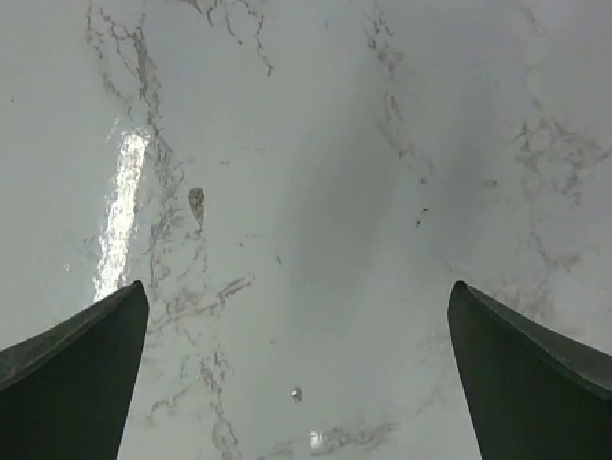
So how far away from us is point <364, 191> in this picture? 220 millimetres
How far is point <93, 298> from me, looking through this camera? 235 millimetres
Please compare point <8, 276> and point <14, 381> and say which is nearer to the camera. point <14, 381>
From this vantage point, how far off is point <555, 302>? 225 millimetres
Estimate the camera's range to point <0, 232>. 231 millimetres
